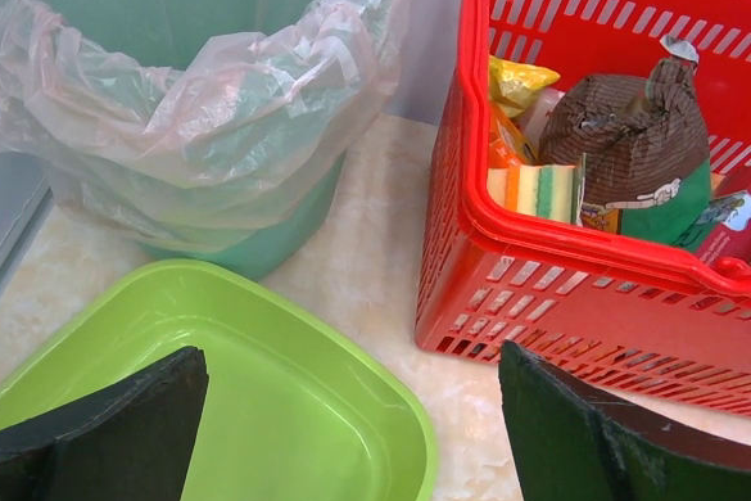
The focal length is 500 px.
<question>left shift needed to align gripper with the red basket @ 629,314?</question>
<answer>No</answer>
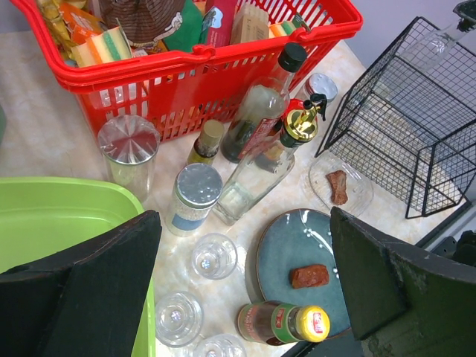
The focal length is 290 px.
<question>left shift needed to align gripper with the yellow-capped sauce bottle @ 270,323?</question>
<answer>No</answer>
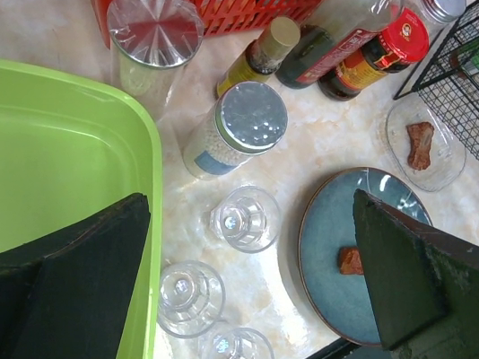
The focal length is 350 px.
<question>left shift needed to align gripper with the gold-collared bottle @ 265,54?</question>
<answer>No</answer>
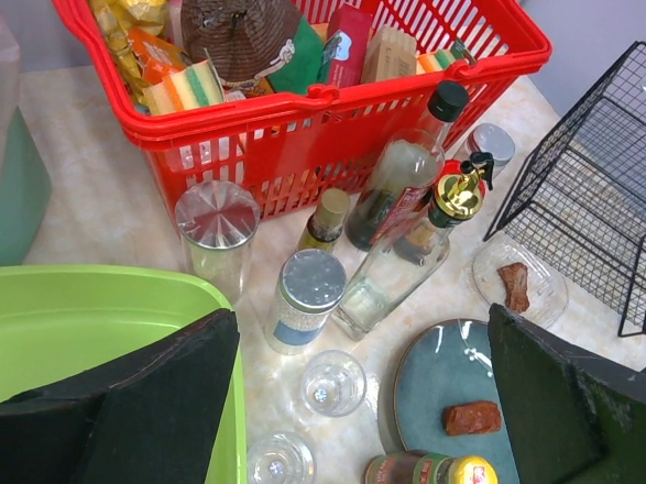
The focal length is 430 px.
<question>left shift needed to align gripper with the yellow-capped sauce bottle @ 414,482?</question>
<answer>No</answer>
